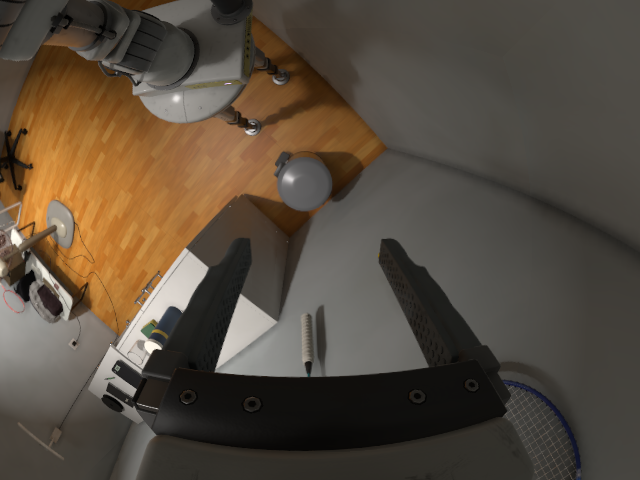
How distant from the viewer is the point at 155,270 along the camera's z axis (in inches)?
68.02

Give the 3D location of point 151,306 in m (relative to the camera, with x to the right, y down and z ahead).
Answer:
(-0.665, 0.262, 0.902)

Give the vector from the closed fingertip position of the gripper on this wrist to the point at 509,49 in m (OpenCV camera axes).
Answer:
(0.245, -0.250, 0.055)

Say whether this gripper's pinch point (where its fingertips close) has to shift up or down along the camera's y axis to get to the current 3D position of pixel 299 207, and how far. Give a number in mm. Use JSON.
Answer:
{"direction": "up", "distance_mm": 154}

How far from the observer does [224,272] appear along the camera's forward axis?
12.1 cm

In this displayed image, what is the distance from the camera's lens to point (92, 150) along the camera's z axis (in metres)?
1.344

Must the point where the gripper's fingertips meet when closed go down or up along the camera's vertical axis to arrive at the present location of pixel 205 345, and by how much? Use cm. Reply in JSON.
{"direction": "down", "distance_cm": 2.9}

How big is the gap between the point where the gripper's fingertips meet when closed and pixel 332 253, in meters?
0.862

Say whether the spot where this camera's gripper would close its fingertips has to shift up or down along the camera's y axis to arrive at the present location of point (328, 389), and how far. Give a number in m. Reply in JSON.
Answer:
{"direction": "down", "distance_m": 0.027}

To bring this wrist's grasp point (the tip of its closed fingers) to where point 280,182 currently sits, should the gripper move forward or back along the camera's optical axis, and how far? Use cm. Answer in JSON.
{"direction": "forward", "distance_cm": 100.4}

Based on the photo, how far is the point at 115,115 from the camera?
127.7 centimetres

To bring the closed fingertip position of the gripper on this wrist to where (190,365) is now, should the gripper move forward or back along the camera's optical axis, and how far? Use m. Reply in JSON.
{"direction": "back", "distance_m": 0.097}

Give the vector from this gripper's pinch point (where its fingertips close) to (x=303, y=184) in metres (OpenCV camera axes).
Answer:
(-0.070, -0.249, 0.995)

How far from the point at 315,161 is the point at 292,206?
230 millimetres

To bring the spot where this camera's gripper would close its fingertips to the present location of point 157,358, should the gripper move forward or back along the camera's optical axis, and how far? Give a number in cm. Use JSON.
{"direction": "back", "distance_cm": 10.2}

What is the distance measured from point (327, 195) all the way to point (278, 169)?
25.0cm

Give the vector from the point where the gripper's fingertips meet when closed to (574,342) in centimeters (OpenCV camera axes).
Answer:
(33.9, 12.9, 5.7)

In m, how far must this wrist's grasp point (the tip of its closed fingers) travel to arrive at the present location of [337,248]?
0.861

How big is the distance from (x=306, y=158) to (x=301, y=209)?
235mm

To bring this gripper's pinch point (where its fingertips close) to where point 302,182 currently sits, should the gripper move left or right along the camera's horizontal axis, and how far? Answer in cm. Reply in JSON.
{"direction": "left", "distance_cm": 7.4}
